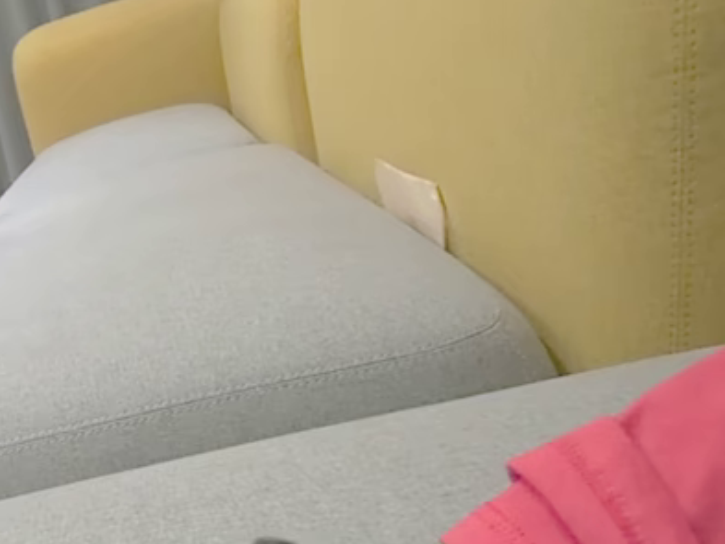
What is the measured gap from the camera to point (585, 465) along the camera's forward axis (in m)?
0.27

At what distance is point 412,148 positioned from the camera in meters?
1.07

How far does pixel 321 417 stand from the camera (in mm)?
645

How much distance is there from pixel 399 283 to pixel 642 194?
183 millimetres

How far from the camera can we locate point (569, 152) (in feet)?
2.28

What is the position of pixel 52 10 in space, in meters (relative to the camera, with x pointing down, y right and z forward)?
(-1.003, -1.145, 3.560)

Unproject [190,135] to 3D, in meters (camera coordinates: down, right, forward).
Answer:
(-0.291, -0.355, 2.018)

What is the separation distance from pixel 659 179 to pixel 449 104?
1.078ft

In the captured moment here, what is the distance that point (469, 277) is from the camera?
0.77 metres

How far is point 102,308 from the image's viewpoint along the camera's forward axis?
767mm

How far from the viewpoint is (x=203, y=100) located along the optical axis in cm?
283.8

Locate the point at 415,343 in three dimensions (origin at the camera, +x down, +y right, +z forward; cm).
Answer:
(5.0, 3.6, 67.6)

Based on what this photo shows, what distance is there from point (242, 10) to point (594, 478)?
204.2cm

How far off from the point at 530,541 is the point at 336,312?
457mm

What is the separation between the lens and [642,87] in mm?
621

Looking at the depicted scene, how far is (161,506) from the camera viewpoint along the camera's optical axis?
0.39 meters

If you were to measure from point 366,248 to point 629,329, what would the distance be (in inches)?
9.96
